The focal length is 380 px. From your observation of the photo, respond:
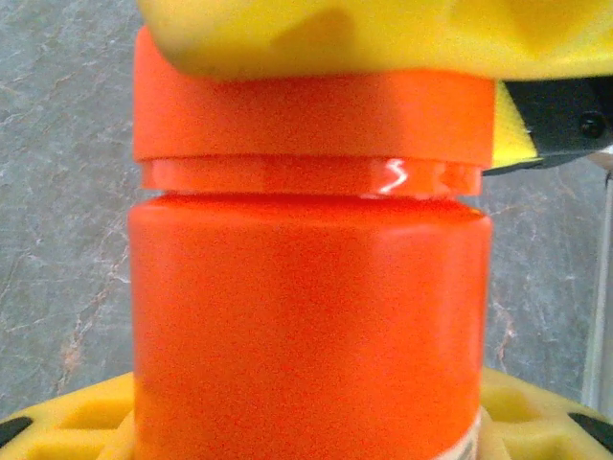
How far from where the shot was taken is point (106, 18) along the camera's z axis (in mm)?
428

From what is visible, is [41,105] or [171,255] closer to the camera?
[171,255]

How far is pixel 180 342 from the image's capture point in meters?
0.050

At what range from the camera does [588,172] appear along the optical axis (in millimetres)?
510

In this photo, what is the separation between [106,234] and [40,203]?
0.058 metres

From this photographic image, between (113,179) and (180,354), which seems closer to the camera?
(180,354)

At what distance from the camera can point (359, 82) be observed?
0.043 m

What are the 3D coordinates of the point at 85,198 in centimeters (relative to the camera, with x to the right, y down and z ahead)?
(-17.9, -2.6, 30.9)

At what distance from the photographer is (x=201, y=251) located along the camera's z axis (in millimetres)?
47

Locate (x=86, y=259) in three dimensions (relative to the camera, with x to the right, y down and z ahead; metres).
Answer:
(-0.164, 0.022, 0.285)

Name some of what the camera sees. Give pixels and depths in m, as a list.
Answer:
- orange bottle (306,315): 0.046 m

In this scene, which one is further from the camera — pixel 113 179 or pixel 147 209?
pixel 113 179

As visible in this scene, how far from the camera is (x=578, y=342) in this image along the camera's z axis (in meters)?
0.359

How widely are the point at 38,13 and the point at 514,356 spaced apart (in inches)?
23.30

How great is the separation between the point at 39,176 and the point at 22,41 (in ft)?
0.577

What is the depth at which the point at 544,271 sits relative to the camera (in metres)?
0.396

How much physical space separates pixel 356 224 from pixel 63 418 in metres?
0.057

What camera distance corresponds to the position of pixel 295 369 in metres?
0.046
